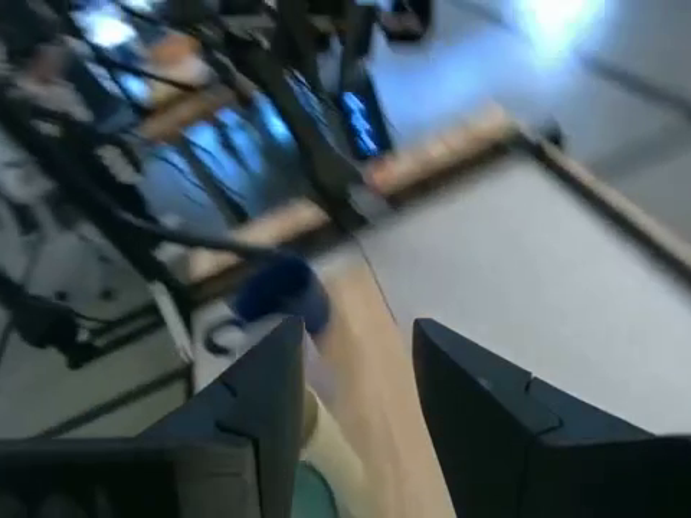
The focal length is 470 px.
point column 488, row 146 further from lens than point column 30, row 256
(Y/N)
N.
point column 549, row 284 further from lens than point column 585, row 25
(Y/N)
N.
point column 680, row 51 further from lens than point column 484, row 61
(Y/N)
N.
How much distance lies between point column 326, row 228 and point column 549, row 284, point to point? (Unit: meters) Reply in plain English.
Roughly 0.42 m in a straight line.
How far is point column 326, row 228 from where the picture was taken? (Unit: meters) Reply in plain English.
Depth: 0.93 m.
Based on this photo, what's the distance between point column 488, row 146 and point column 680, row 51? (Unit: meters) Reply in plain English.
About 2.02 m, straight-line.
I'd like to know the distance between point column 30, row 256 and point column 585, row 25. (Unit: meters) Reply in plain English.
Approximately 3.67 m.
